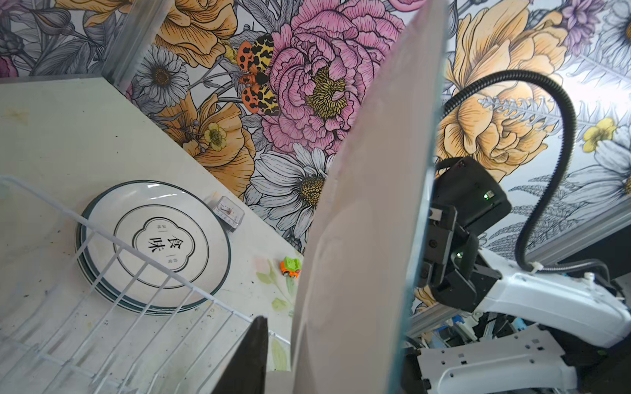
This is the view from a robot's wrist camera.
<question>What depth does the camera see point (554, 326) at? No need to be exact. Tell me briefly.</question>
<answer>Point (554, 326) sits about 35 cm away.</answer>
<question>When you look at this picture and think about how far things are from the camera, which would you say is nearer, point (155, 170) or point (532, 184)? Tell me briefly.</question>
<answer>Point (155, 170).</answer>
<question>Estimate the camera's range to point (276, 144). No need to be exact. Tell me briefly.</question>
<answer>61 cm or so.</answer>
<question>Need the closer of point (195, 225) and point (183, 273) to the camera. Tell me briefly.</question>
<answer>Point (183, 273) is closest.</answer>
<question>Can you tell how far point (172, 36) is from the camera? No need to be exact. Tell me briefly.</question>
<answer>Maybe 52 cm.</answer>
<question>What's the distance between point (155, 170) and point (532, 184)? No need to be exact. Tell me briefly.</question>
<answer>I'd say 83 cm.</answer>
